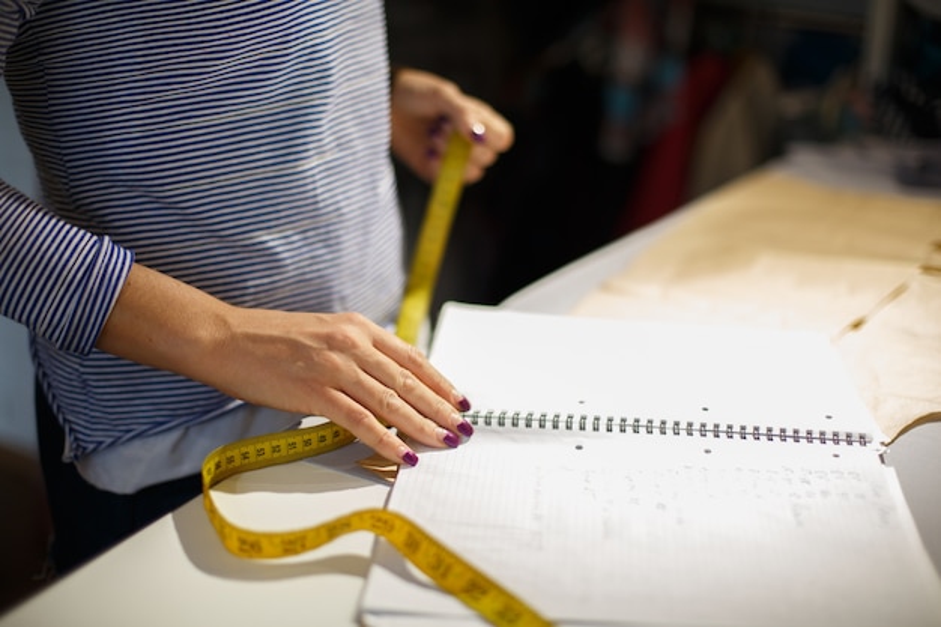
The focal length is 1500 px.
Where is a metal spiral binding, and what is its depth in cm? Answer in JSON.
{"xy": [660, 426], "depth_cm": 90.8}
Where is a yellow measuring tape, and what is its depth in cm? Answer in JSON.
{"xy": [433, 239], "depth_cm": 121.1}
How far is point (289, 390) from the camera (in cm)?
88.7
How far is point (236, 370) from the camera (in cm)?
89.2
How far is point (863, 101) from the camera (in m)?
1.60
